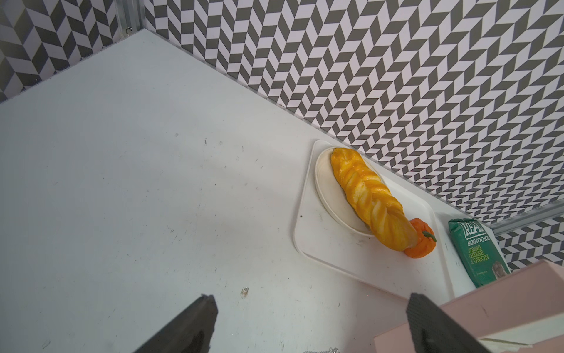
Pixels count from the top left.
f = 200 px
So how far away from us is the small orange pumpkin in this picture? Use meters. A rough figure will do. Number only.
0.39
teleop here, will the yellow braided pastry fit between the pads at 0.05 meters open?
Nope.
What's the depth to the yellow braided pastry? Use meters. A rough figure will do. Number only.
0.36
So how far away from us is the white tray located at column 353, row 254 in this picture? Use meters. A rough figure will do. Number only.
0.36
